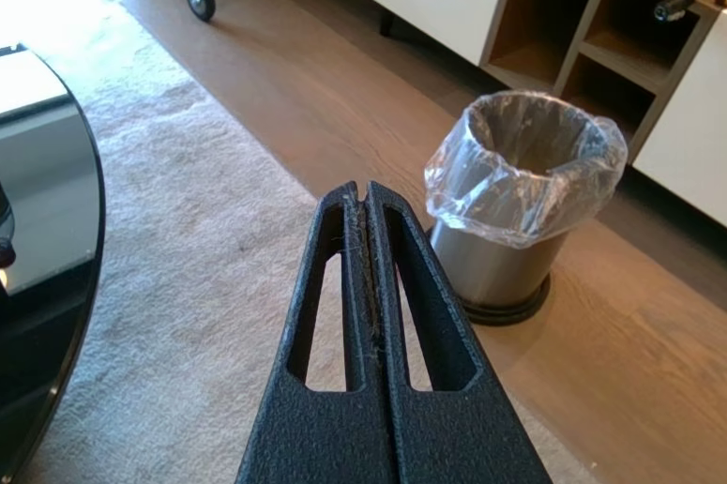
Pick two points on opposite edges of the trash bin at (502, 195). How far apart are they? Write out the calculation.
Physical size ~ 20.8 cm
Edges: (436, 152), (565, 236)
Size in the image = sqrt((565 - 436)**2 + (236 - 152)**2) = 154 px
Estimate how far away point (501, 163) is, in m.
0.77
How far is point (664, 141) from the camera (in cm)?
103.7
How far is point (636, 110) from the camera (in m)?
1.16
